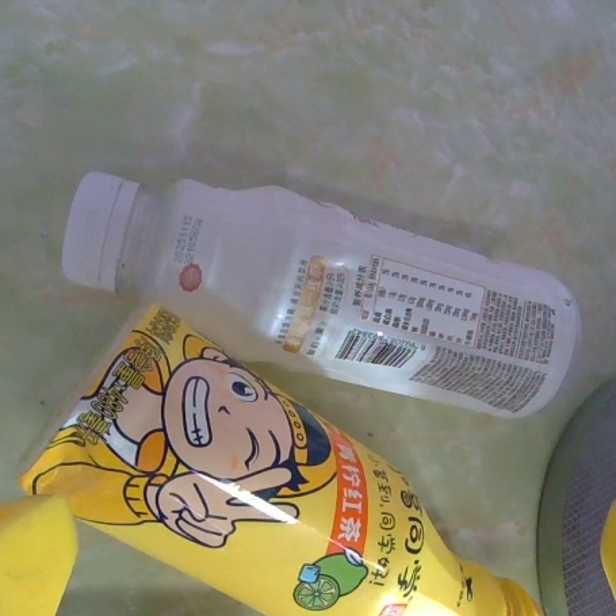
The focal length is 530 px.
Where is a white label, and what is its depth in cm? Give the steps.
Pixel: (359, 314)
Opposite edges: (404, 378), (433, 272)
Apparent span = √((433 − 404)² + (378 − 272)²) = 110 px
Actual span ≈ 4.2 cm
Depth = focal length × actual span / apparent span = 530 × 4.2 / 110 = 20.2 cm
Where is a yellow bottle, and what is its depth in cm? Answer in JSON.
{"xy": [263, 508], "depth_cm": 15.3}
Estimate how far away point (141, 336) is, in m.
0.148
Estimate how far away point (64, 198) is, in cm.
21.9
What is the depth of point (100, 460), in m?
0.141
